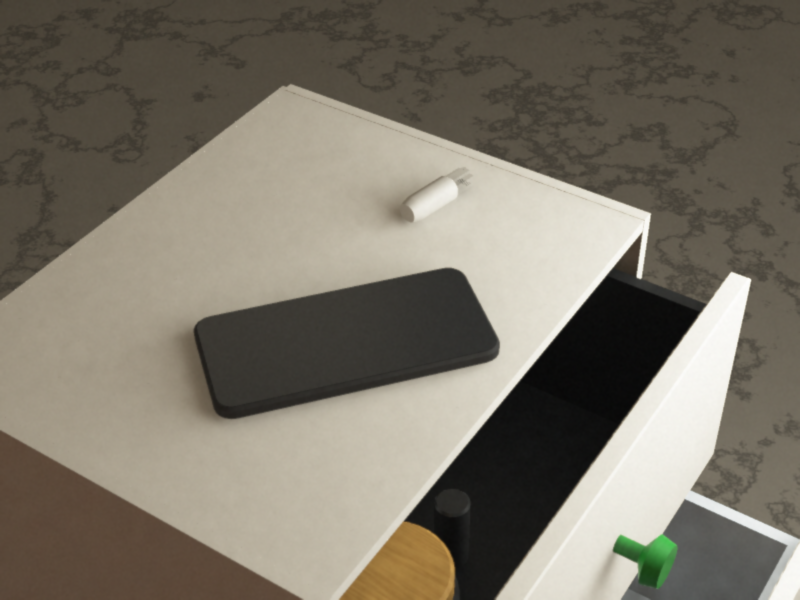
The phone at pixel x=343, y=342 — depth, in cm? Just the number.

66.6

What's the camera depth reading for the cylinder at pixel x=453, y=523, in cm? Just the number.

72.8

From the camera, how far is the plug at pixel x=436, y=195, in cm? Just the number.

74.9

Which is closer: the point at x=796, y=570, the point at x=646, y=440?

point at x=646, y=440

